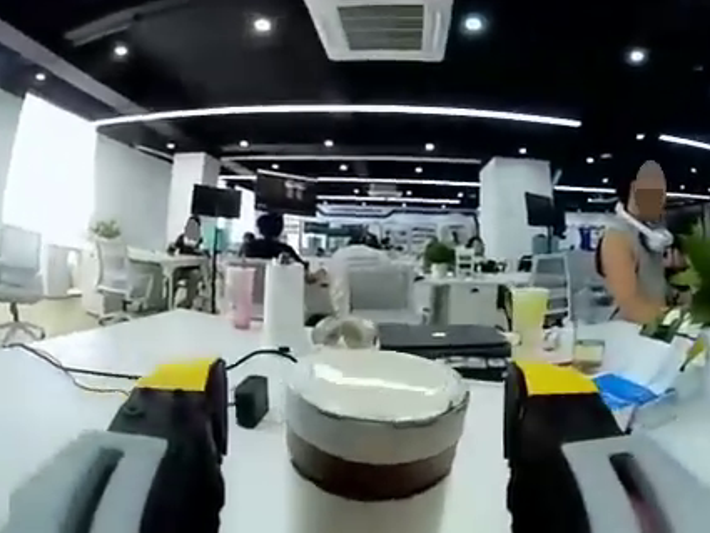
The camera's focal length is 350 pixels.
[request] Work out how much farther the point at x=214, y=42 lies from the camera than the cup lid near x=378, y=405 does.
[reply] approximately 263 cm
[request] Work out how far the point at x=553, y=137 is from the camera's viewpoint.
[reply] approximately 438 cm
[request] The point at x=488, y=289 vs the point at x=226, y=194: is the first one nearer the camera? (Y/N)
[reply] Y
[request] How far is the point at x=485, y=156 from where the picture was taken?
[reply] approximately 514 cm
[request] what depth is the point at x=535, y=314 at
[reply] approximately 71 cm
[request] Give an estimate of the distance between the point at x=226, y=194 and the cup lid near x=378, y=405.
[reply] approximately 411 cm
